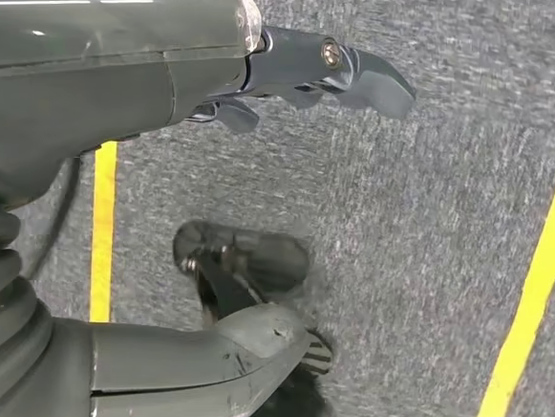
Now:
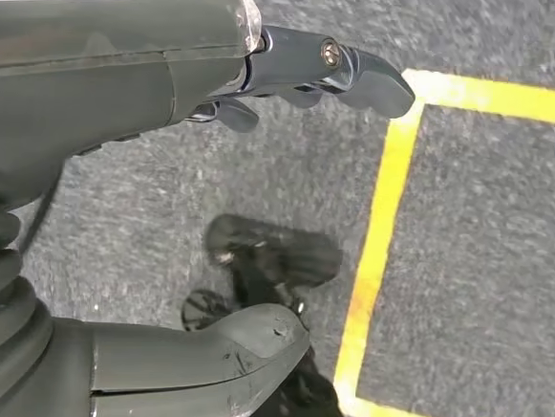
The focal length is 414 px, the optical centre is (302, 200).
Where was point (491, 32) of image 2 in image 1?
[473, 47]
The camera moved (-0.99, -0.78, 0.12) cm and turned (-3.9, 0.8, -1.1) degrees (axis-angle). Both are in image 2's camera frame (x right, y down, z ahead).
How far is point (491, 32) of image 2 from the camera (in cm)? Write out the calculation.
Match in image 1: (473, 47)
Lens distortion: small
Without the rotation = (473, 47) rotated by (3.9, -0.8, 1.1) degrees = (474, 18)
Shift in x = 474 - 491 = -17 px
Pixels from centre = 474 - 302 = 172 px
Depth = (focal length * move right - pixels from centre * move ahead) / shift = (414 * (-0.99) - 172 * 0.12) / (-17) = (-409.86 - 20.64) / (-17) = -430.5 / (-17) = 25.3 cm
